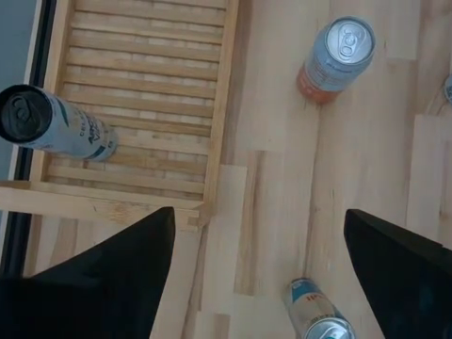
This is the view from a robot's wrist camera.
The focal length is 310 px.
Query: What planar move lines the claw up with the silver-topped can at [342, 53], no forward motion?
Result: 3.7 inches right, 2.5 inches up
Query: What planar move lines the claw up with the Red Bull can at [318, 320], no forward motion?
Result: 2.5 inches right, 6.7 inches down
Query: In the direction the gripper is pointing, how far off is the silver-topped can at [342, 53]?
Result: Approximately 9.6 inches
Query: Tell me how much farther the gripper must advance to line up with the Red Bull can at [318, 320].
Result: Approximately 4.8 inches
